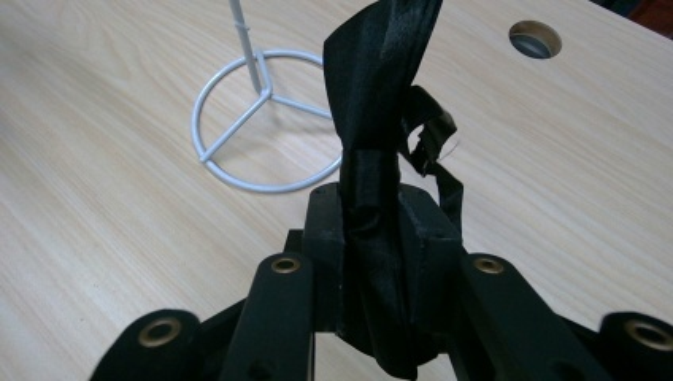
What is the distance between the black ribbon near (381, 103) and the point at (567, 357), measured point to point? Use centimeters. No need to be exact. 6cm
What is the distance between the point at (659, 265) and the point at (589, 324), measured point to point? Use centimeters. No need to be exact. 7cm
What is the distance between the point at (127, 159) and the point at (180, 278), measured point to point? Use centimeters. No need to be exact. 11cm
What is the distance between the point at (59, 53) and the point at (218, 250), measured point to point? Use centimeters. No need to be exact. 24cm
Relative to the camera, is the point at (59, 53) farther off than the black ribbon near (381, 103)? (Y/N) Y
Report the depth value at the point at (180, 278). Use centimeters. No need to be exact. 23cm
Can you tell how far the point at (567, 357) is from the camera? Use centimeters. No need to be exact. 5cm
